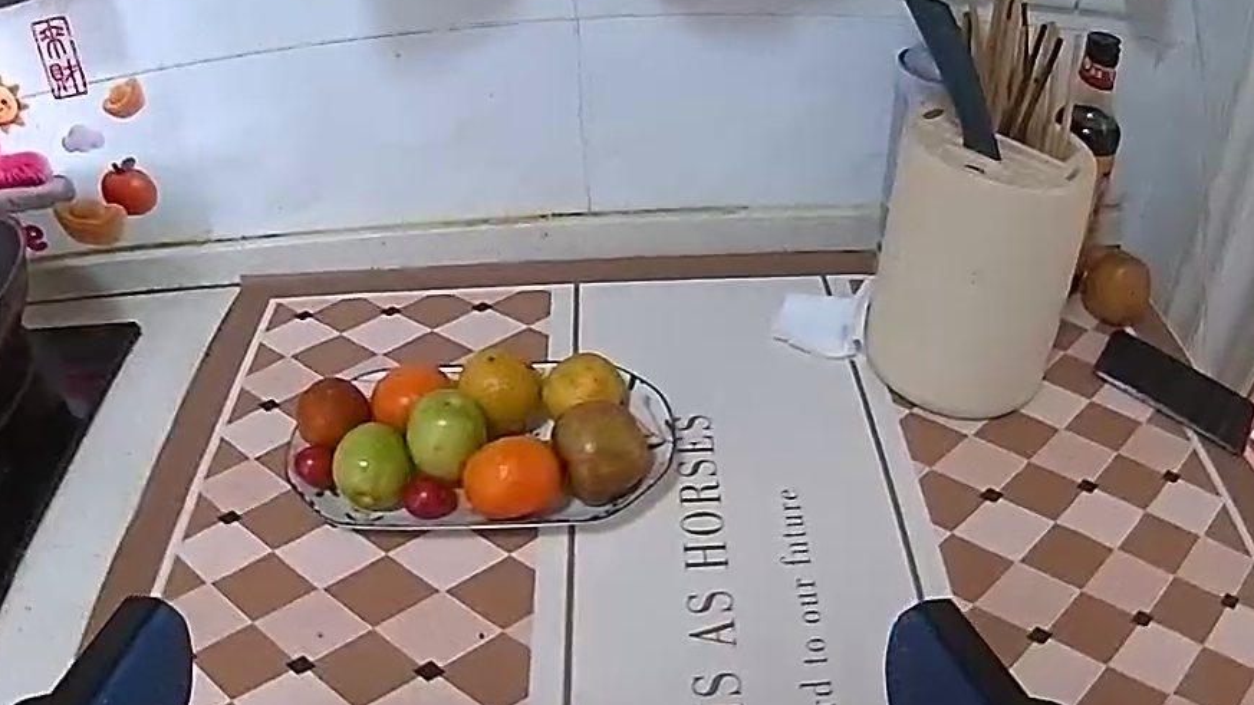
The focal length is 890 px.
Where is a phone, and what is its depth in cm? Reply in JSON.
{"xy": [1144, 369], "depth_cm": 62.9}
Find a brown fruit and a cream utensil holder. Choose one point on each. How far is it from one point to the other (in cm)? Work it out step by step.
Brown fruit: pixel (609, 454), depth ≈ 55.9 cm
Cream utensil holder: pixel (976, 266), depth ≈ 54.8 cm
Offset in the image plane ≈ 28.0 cm
Depth offset = 55.9 - 54.8 = 1.1 cm
Total distance = √(offset in the image plane² + depth offset²) = √(28.0² + 1.1²) = 28.0 cm
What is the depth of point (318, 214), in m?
0.815
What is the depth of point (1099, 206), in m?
0.685
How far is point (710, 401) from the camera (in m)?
0.671
